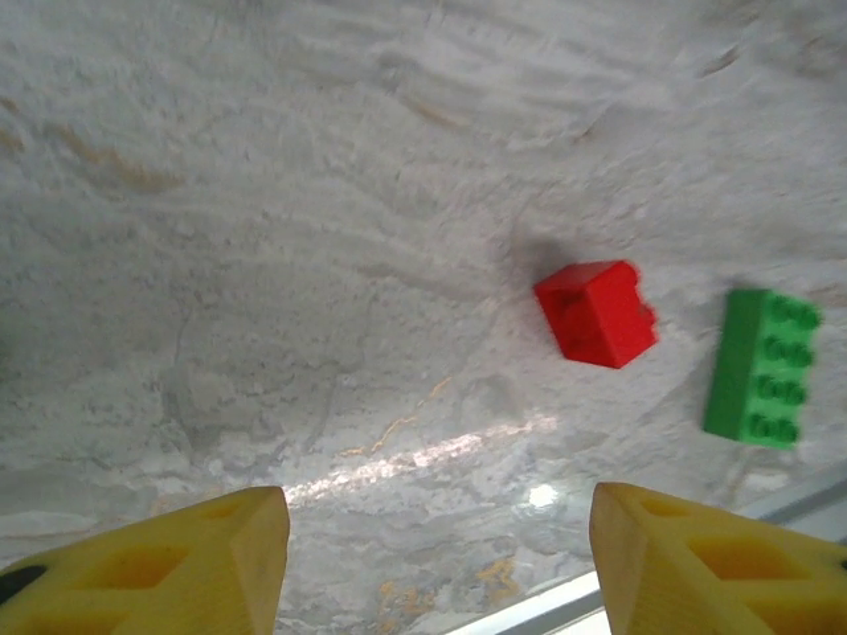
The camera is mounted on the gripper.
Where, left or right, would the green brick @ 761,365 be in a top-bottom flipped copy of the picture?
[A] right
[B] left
[A] right
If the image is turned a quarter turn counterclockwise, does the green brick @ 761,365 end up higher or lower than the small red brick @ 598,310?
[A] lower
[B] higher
[B] higher
